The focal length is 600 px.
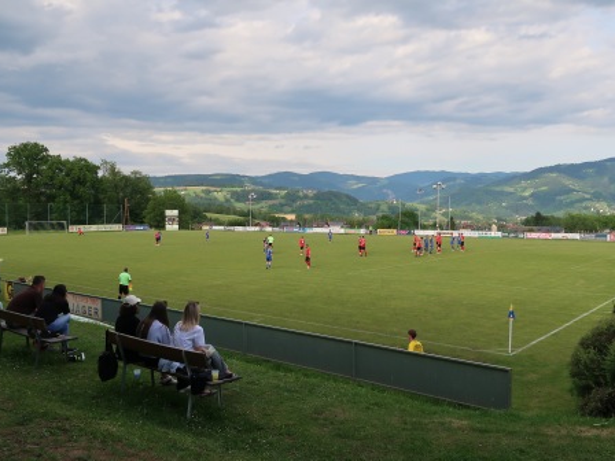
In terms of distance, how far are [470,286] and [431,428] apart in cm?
2187

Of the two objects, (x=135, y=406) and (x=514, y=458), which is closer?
(x=514, y=458)

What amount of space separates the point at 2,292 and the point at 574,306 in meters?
22.3

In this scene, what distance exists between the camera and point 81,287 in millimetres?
27420

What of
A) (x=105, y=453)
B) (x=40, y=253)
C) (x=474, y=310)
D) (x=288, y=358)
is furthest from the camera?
(x=40, y=253)

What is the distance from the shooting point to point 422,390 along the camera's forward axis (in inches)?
419

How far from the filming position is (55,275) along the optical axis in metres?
31.9

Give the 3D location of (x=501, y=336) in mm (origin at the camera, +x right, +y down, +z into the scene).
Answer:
(5632, 3085, 17162)

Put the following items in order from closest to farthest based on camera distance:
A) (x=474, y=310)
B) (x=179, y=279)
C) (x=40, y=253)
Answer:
1. (x=474, y=310)
2. (x=179, y=279)
3. (x=40, y=253)

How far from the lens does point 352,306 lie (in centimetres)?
2204

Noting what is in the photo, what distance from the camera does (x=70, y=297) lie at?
19090 millimetres

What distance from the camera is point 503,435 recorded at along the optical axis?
6993mm

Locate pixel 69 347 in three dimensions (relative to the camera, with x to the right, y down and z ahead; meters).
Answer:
(-4.16, 2.06, 10.57)

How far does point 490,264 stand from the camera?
130 ft

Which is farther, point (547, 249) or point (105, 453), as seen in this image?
point (547, 249)

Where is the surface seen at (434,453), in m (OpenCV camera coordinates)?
(1.35, 2.38, 6.33)

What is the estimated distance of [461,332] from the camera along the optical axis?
57.9ft

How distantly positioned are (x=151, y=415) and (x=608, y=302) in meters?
21.7

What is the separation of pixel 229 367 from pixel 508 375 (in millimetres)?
4765

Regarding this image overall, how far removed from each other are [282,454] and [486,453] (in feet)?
7.11

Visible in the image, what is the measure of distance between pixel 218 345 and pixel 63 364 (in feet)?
16.4

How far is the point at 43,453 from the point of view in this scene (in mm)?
5807

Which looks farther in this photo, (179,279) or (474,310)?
(179,279)
